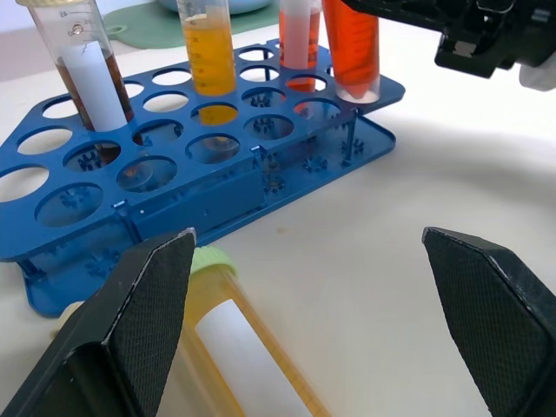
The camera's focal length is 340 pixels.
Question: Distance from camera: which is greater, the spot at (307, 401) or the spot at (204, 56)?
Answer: The spot at (204, 56) lies farther out.

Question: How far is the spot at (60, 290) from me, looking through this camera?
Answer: Estimated at 16.5 cm.

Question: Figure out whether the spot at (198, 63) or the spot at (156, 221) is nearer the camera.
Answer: The spot at (156, 221).

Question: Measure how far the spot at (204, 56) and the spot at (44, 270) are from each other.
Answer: Somewhere around 14.9 cm.

